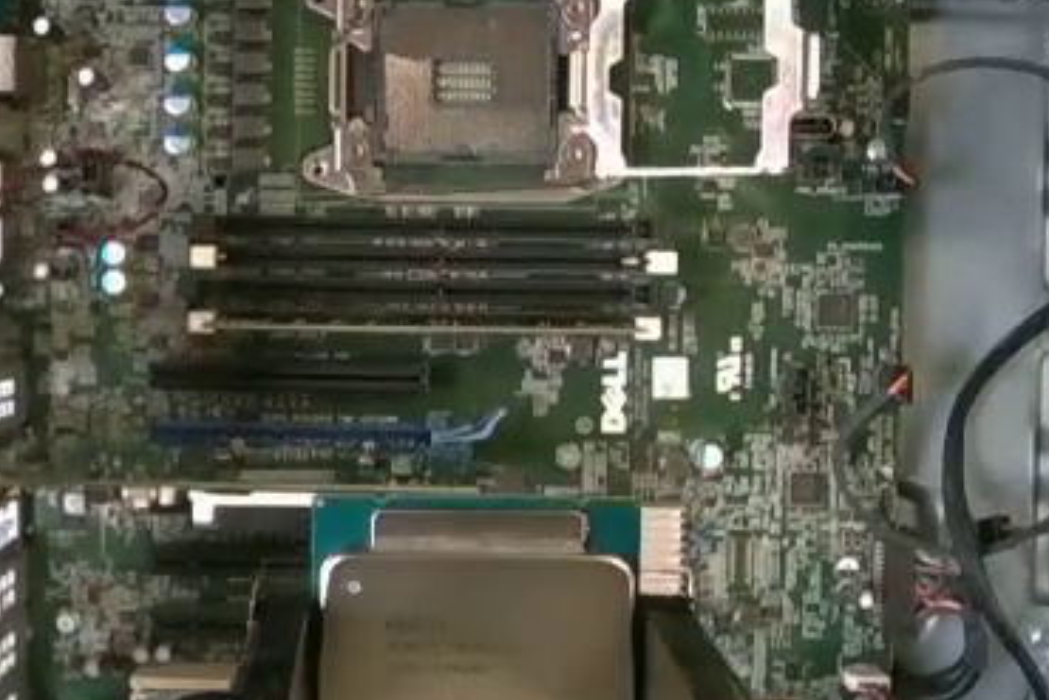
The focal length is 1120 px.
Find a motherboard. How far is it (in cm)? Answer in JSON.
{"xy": [457, 165], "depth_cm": 36.3}
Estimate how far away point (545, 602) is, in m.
0.155
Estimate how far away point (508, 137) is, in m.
0.361
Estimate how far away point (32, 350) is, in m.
0.370
